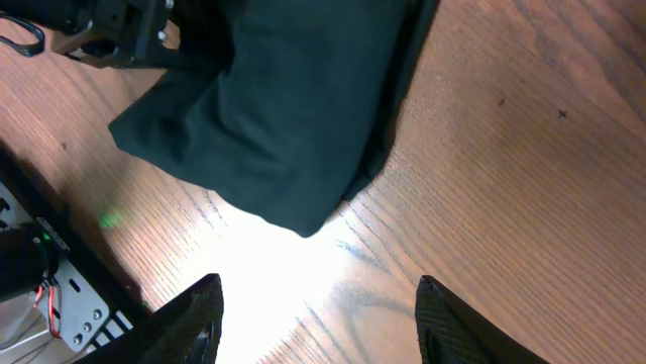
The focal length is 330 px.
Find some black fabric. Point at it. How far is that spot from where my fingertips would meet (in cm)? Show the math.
Where the fingertips would meet: pixel (319, 301), depth ≈ 9.5 cm
Black fabric: pixel (265, 129), depth ≈ 24.7 cm
Ahead = object depth − fingertip depth = 24.7 − 9.5 = 15.2 cm
Right of the fingertips ≈ -4.0 cm
Down from the fingertips ≈ -7.3 cm
Total distance = √(ahead² + right² + down²) = √(15.2² + (-4.0)² + (-7.3)²) = 17.3 cm
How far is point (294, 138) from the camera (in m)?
0.24
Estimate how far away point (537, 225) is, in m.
0.23
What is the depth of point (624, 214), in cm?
21.1
